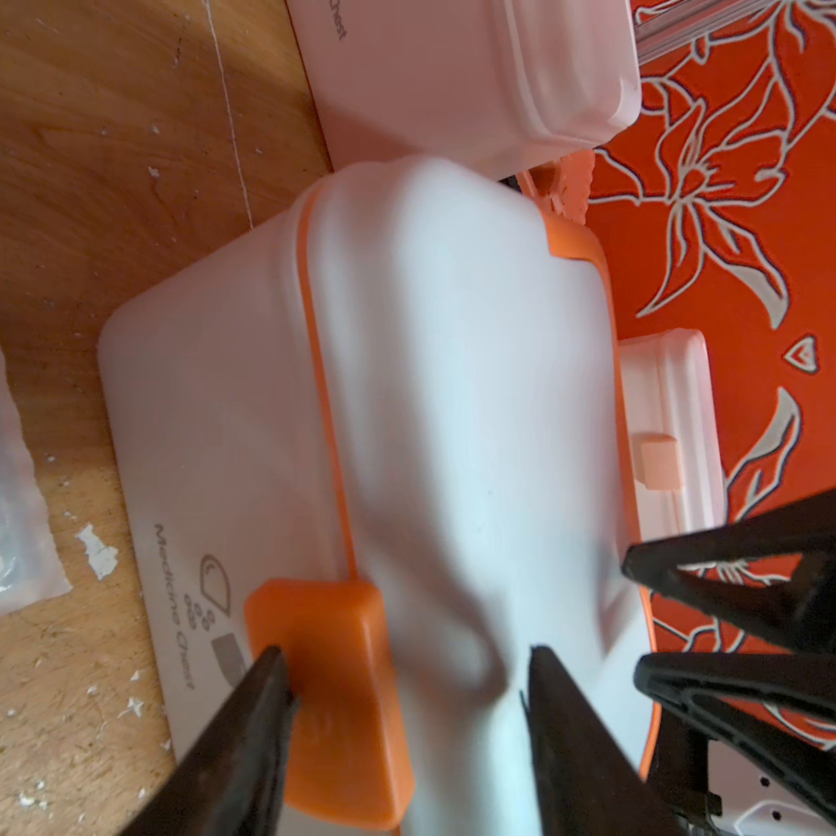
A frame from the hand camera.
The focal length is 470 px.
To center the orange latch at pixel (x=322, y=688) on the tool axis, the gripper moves two centimetres to the left and zero centimetres down.
